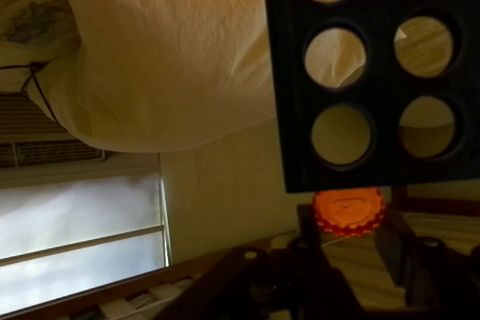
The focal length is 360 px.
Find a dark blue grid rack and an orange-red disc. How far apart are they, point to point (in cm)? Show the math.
Dark blue grid rack: pixel (384, 124), depth ≈ 14.4 cm
Orange-red disc: pixel (348, 212), depth ≈ 15.2 cm
Difference in the image plane ≈ 3.8 cm
Depth difference = 15.2 - 14.4 = 0.8 cm
Total distance = √(difference in the image plane² + depth difference²) = √(3.8² + 0.8²) = 3.9 cm
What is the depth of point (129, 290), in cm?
116.8
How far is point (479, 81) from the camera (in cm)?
13.7
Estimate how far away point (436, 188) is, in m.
1.88
